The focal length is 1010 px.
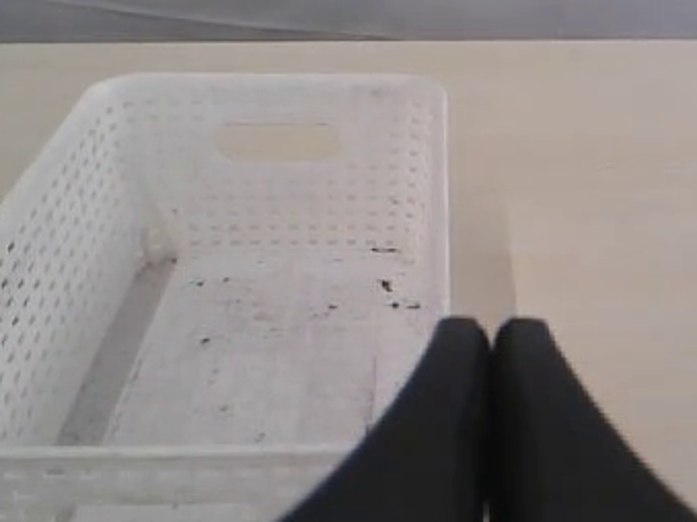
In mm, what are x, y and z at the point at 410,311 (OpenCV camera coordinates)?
(27, 22, 442)

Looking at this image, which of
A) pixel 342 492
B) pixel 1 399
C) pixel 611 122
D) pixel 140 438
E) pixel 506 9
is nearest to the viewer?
pixel 342 492

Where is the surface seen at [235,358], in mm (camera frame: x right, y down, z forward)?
(-45, 38, 424)

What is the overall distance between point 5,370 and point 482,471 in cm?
27.6

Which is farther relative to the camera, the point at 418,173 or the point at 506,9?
the point at 506,9

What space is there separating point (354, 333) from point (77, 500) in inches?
6.99

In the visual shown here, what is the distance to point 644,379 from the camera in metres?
0.41

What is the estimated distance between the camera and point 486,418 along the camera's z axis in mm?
101

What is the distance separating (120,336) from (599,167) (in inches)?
10.39

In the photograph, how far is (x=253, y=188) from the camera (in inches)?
18.26

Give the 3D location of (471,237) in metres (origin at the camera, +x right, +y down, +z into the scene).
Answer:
(0.060, -0.011, 0.492)

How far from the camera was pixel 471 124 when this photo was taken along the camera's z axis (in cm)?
58.9

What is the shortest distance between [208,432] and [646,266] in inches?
8.38

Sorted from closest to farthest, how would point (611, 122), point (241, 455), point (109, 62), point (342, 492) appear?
point (342, 492) < point (241, 455) < point (611, 122) < point (109, 62)

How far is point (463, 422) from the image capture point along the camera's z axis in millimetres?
94

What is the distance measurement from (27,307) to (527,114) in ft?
1.09

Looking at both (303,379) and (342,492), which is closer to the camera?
(342,492)

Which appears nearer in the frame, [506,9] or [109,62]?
[109,62]

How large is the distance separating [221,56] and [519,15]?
385 millimetres

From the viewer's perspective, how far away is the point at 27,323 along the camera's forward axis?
36.5 cm

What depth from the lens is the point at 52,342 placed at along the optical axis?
38.6 centimetres

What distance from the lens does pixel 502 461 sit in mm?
99

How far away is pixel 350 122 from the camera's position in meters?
0.44
